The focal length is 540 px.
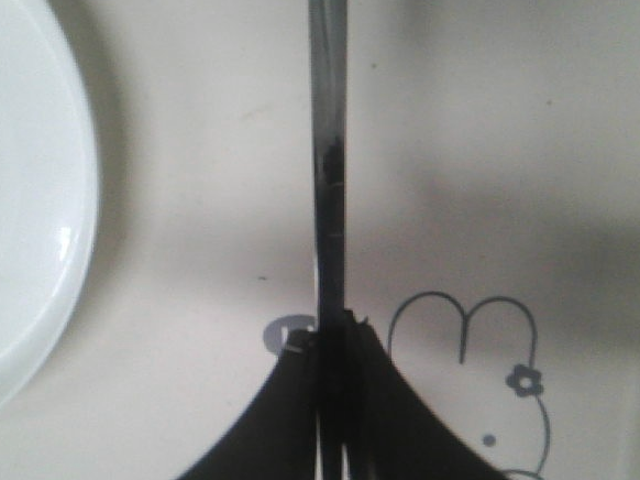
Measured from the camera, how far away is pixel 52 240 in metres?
0.174

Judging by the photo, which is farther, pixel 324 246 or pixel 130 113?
pixel 130 113

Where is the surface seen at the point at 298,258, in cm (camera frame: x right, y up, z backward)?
(-0.7, -0.6, -17.8)

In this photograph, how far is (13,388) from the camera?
17.7 centimetres

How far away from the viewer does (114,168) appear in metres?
0.178

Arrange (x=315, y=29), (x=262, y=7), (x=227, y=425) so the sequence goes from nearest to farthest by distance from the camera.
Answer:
(x=315, y=29) < (x=262, y=7) < (x=227, y=425)

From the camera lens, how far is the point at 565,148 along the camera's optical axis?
0.169m

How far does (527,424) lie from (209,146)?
0.454 ft

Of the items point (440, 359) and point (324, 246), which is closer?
point (324, 246)

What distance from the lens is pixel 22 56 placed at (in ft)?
0.540

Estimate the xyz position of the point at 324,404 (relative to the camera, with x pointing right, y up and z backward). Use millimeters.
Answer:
(1, -27, -90)

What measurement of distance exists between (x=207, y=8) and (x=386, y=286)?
105 millimetres

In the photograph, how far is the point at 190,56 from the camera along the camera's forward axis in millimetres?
171

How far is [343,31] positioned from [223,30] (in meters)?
0.089

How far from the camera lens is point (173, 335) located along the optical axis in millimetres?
185

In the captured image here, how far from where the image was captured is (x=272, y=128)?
6.80 inches

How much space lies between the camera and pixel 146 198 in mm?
178

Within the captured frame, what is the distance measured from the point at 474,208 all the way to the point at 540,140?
1.14 inches

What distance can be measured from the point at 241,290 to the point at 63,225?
0.059 metres

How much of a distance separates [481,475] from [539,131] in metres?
0.130

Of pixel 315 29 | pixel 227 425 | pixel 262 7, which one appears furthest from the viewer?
pixel 227 425

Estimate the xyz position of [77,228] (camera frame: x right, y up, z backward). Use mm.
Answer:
(-75, 4, -169)
